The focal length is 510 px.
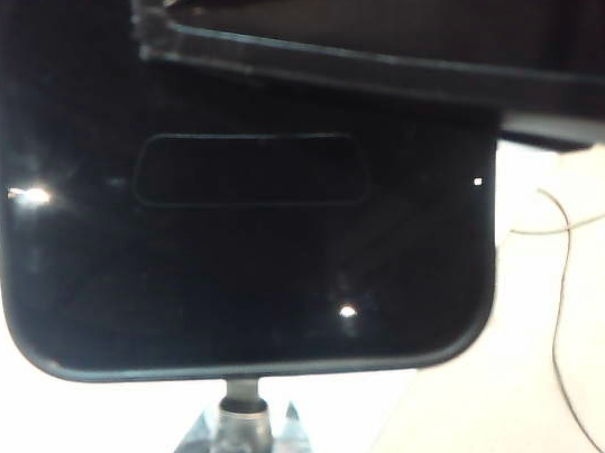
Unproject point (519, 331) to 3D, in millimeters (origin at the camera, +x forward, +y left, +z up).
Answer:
(1446, -607, -294)

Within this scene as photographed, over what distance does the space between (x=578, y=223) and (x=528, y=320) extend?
418mm

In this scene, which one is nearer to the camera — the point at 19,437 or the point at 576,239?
the point at 19,437

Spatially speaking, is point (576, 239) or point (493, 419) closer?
point (493, 419)

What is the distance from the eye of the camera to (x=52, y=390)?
1.055 feet

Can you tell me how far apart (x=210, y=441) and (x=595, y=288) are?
5.521ft

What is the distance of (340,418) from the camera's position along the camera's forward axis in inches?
12.20

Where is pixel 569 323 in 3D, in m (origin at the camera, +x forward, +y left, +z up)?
(1.453, -0.751, -0.273)

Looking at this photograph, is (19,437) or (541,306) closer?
(19,437)

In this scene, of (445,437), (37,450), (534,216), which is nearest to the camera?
(37,450)

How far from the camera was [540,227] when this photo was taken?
64.98 inches

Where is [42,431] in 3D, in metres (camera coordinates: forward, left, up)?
(0.307, 0.155, -0.122)

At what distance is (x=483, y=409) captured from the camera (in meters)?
1.313

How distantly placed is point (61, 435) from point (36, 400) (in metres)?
0.029

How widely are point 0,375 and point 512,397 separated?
129.1cm

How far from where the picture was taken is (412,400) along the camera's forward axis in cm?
132.7

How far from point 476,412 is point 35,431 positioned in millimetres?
1220

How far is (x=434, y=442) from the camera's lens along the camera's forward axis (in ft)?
4.149

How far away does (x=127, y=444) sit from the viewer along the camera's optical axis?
0.302 metres

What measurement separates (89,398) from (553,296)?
1.475m

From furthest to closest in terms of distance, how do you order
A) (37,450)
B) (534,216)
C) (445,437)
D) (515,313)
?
(534,216)
(515,313)
(445,437)
(37,450)

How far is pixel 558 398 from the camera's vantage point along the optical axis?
4.355 ft

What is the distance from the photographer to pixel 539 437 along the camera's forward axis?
126.9 centimetres
